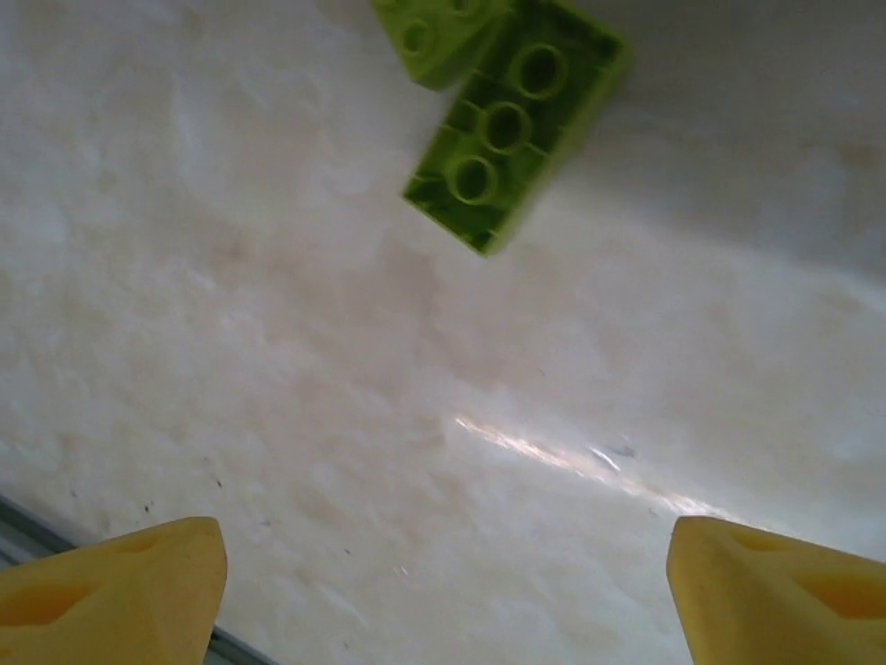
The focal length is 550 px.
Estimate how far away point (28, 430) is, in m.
0.296
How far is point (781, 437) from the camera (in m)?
0.158
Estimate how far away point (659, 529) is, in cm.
17.8
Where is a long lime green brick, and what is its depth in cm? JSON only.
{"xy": [551, 63], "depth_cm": 13.8}
